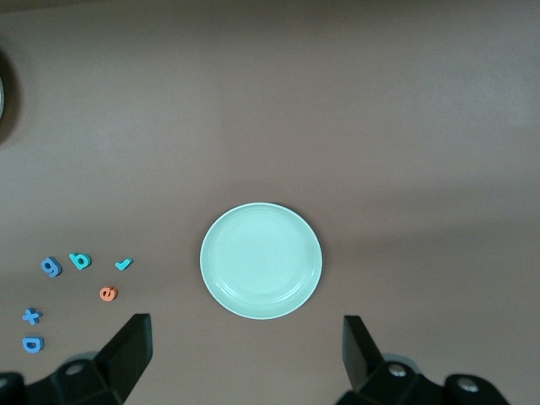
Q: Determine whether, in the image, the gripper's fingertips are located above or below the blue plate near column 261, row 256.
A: below
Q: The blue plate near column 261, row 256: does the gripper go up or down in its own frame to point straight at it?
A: down
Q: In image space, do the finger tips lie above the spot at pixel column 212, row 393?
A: yes
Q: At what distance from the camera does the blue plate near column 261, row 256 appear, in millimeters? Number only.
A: 552
